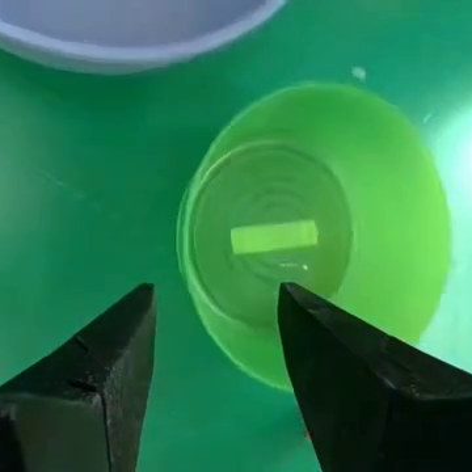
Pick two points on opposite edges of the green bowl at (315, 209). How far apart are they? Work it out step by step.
Real size ~ 11.4 cm
Opposite edges: (185, 276), (439, 182)
Size in pixels = sqrt((439 - 185)**2 + (276 - 182)**2) = 271 px
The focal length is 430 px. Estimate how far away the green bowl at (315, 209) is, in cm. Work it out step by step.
Depth = focal length * real size / size in pixels = 430 * 11.4 / 271 = 18.1 cm
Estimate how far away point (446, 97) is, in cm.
22.2
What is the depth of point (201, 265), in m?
0.181
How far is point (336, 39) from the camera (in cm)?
20.1
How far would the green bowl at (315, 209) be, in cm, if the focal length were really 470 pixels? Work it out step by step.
Depth = focal length * real size / size in pixels = 470 * 11.4 / 271 = 19.8 cm
